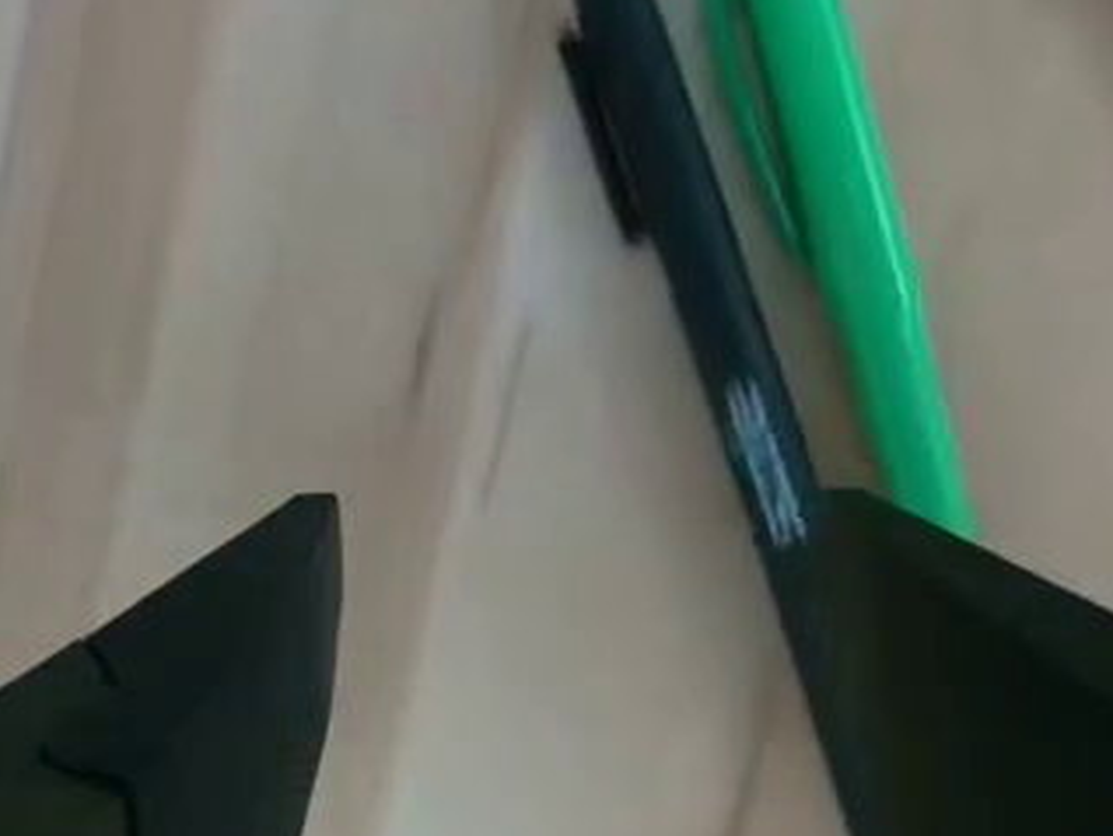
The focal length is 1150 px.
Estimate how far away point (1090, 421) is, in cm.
14.8
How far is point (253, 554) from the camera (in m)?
0.09
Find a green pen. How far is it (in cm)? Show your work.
Location: (834, 190)
Endpoints: (764, 212), (889, 179)
Apparent size = √((889 − 764)² + (212 − 179)²) = 129 px
Real size ≈ 1.6 cm
Distance from the camera = focal length × real size ÷ apparent size = 1150 × 1.6 ÷ 129 = 14.3 cm
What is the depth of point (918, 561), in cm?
8.9
